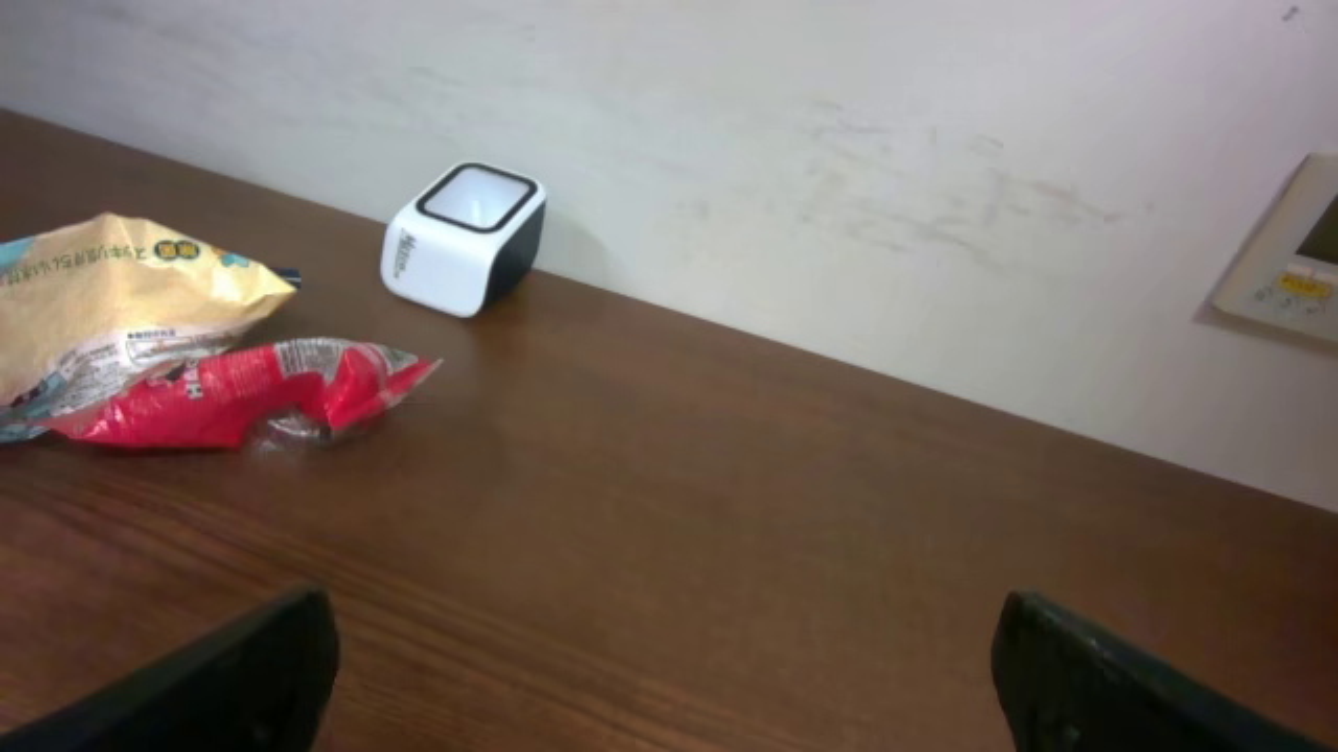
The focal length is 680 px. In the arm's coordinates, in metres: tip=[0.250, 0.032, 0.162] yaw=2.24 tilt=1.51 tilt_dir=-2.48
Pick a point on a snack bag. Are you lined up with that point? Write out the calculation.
Snack bag: pixel (128, 299)
Spot straight below the gripper: below the picture
Gap right in the picture ≈ -0.268 m
Gap up in the picture ≈ 0.264 m
Picture right, in the arm's axes = (cos(yaw), sin(yaw)) = (cos(2.24), sin(2.24)) = (-0.620, 0.784)
Picture up, in the arm's axes = (-sin(yaw), cos(yaw)) = (-0.784, -0.620)
Move = gap right · picture right + gap up · picture up = -0.268 · (-0.620, 0.784) + 0.264 · (-0.784, -0.620) = (-0.041, -0.374) m
Target = tip + move = (0.250, 0.032) + (-0.041, -0.374) = (0.209, -0.342) m
Length of the move = √((-0.041)² + (-0.374)²) = 0.376 m
Lined up (within 0.02 m)? 0.376 ≥ 0.02, so no
